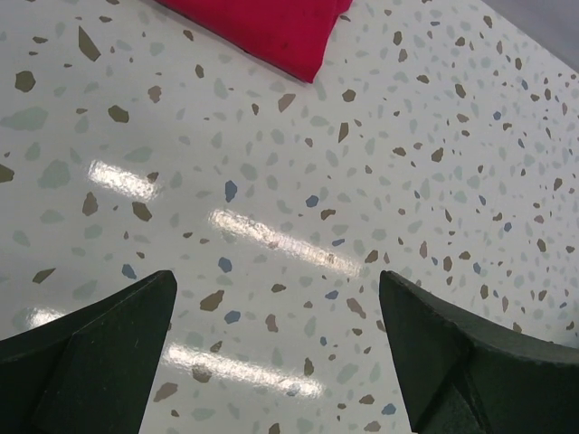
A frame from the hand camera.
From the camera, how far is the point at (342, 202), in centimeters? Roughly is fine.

40 centimeters

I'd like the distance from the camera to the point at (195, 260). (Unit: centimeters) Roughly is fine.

34 centimeters

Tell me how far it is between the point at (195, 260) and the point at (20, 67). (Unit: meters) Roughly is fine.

0.22 meters

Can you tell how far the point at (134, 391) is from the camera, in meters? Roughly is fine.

0.11 meters

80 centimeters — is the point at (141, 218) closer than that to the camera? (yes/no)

yes

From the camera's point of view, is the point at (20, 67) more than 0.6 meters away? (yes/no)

no

